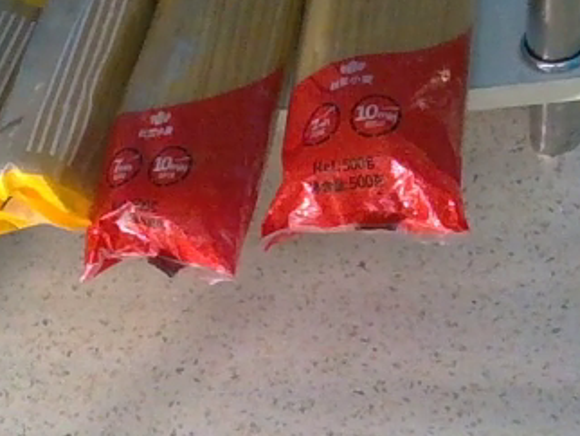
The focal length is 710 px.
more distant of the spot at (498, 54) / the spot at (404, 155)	The spot at (498, 54).
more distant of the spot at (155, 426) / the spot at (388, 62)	The spot at (155, 426).
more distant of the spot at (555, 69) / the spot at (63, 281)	The spot at (63, 281).
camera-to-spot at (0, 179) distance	0.329 m.
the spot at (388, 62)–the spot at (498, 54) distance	0.060 m.
